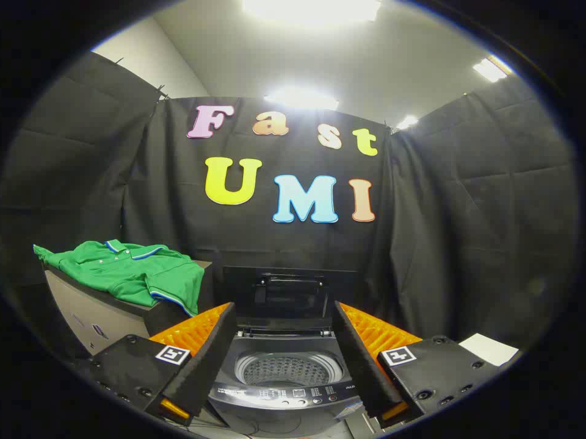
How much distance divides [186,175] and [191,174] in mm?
34

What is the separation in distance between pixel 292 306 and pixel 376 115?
10.486ft

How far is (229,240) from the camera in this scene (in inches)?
40.93

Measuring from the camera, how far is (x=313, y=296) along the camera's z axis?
491mm

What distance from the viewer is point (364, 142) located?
4.168 feet

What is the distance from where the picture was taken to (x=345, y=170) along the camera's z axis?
3.887 ft

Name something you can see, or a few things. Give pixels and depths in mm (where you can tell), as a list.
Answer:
- raised box-like worktop (95, 314)
- green polo shirt (134, 271)
- washing machine (285, 391)
- lid (287, 292): 482 mm

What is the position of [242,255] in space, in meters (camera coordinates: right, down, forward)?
(-0.275, 0.223, 1.037)

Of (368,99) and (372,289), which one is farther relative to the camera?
(368,99)

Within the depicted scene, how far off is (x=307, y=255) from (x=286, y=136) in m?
0.846

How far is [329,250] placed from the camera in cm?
109.6

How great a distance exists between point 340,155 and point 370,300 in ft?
3.548

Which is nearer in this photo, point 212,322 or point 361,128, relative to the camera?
point 212,322

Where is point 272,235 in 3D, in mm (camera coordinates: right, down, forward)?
(-110, 96, 1073)

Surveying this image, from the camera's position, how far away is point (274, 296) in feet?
1.580

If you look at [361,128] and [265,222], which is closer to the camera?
[265,222]

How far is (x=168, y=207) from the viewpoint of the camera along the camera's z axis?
38.35 inches

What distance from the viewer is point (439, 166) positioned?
36.14 inches
